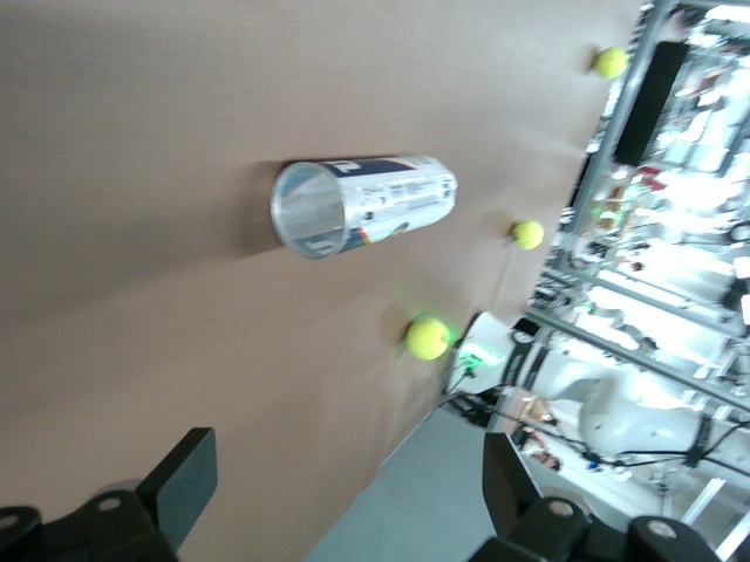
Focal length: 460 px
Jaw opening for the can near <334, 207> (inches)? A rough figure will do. 3 inches
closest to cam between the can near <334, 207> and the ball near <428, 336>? the can
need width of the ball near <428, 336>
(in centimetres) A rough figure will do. 7 centimetres
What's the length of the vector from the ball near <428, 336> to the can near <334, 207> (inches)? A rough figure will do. 16 inches
